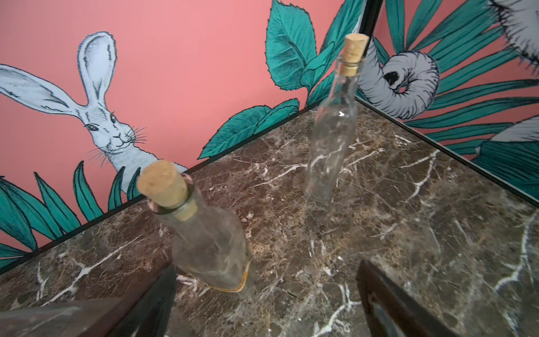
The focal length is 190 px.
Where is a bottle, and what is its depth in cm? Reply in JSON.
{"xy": [335, 118], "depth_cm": 24.4}
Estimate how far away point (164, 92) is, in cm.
35.9
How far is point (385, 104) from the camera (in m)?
0.596
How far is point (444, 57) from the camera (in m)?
0.429
